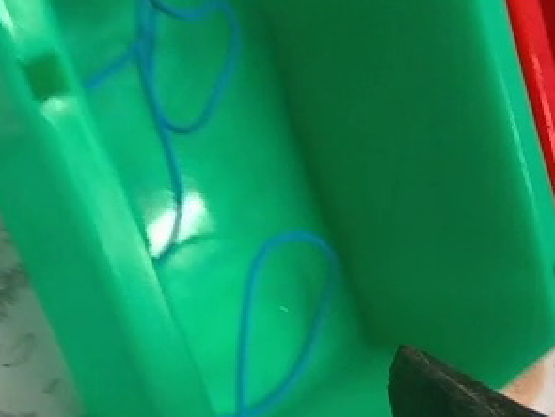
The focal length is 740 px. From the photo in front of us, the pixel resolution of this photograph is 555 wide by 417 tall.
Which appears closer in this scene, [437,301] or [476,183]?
[476,183]

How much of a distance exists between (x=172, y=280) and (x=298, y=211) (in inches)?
2.03

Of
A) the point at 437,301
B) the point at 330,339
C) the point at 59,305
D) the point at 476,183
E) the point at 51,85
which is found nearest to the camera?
the point at 51,85

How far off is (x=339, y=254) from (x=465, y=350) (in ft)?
0.173

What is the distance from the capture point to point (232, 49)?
9.05 inches

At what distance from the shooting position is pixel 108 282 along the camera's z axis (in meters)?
0.121

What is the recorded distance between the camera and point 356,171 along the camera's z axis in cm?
23.1

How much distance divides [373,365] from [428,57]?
10.6 cm

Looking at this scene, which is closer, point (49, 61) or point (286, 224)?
point (49, 61)

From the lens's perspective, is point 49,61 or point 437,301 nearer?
point 49,61

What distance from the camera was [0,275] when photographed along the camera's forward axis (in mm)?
187

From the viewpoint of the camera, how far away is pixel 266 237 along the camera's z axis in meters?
0.237

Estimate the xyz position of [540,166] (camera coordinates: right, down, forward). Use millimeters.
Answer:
(65, -10, 193)

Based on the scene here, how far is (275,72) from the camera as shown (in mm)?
240

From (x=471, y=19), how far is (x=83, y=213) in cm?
10.8

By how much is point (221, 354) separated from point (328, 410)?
39 mm

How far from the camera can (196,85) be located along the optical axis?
0.729 feet

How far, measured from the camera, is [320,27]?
0.219 m

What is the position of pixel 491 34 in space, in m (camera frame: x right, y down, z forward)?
(0.049, -0.040, 0.182)

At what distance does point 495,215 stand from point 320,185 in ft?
0.213

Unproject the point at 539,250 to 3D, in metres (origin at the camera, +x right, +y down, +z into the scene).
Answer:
(0.065, 0.011, 0.193)

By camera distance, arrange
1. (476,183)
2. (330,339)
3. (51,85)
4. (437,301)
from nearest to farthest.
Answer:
1. (51,85)
2. (476,183)
3. (437,301)
4. (330,339)

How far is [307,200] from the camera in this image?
247 millimetres
